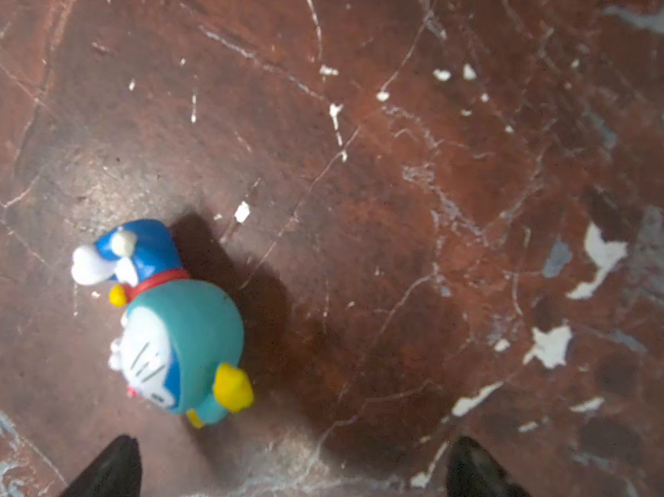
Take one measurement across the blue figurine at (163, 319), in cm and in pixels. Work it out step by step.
True size ≈ 4.8 cm
Endpoints: (114, 228), (220, 422)
Apparent size = √((220 − 114)² + (422 − 228)²) = 221 px
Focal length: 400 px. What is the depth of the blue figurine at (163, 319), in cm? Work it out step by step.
Depth = focal length × true size ÷ apparent size = 400 × 4.8 ÷ 221 = 8.7 cm
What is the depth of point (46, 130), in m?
0.11
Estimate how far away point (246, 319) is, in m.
0.11
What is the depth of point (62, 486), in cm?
12.2
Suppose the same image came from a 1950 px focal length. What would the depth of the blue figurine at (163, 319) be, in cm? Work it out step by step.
Depth = focal length × true size ÷ apparent size = 1950 × 4.8 ÷ 221 = 42.4 cm
